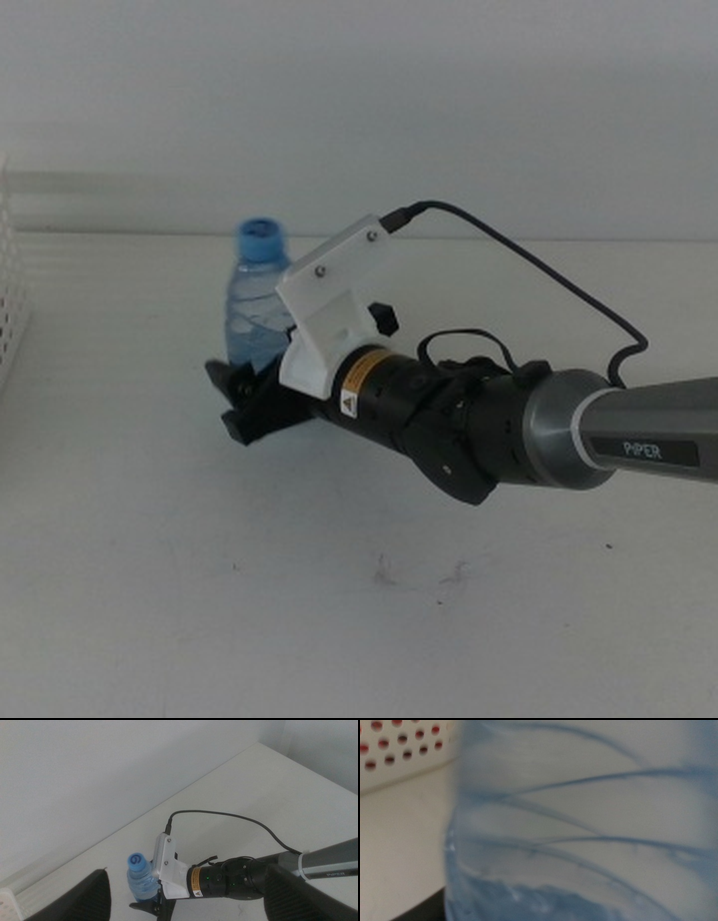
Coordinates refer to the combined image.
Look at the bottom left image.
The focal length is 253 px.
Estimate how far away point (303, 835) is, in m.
0.636
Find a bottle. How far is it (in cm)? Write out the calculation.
Position in the image: (140, 876)
Opposite edges: (128, 880), (152, 874)
Size in the image = sqrt((152 - 128)**2 + (880 - 874)**2) = 25 px
Real size ~ 4.5 cm
Distance = focal length * real size / size in the image = 253 * 4.5 / 25 = 45.5 cm
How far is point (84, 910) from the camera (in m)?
0.090
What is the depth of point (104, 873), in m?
0.111
